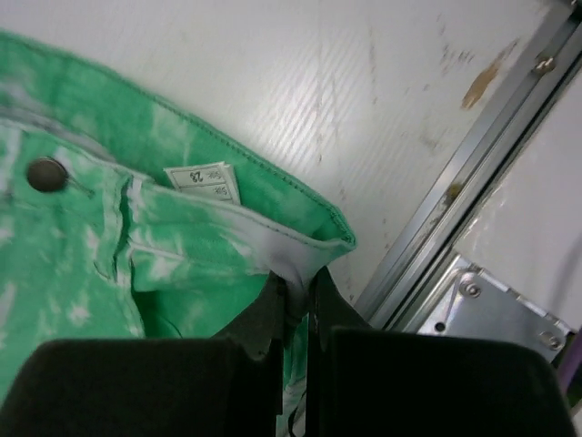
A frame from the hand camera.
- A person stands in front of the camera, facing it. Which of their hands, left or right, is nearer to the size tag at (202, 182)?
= right
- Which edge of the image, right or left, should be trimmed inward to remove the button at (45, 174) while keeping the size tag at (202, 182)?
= left
